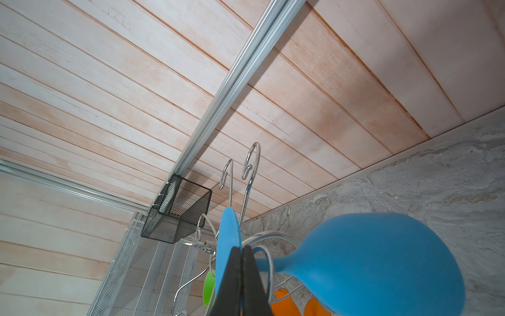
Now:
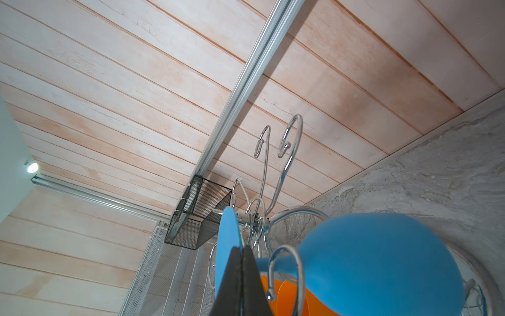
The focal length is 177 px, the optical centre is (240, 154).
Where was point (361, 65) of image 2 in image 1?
[343, 86]
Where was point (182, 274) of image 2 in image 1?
[158, 266]
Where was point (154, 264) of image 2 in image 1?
[129, 257]
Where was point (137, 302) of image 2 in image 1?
[110, 295]
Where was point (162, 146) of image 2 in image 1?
[139, 142]
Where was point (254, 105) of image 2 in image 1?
[236, 112]
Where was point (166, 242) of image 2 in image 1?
[142, 235]
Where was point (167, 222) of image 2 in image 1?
[145, 214]
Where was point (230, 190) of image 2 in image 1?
[209, 190]
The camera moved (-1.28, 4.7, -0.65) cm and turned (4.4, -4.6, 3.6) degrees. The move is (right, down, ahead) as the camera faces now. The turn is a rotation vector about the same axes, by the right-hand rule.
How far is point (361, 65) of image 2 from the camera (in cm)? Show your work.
Match in image 1: (343, 86)
Lens distortion: small, but non-square pixels can throw off triangulation
Estimated depth ~ 31.4 cm
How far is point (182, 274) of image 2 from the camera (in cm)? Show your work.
Match in image 1: (158, 266)
Lens distortion: small, but non-square pixels can throw off triangulation
Estimated depth ~ 70.2 cm
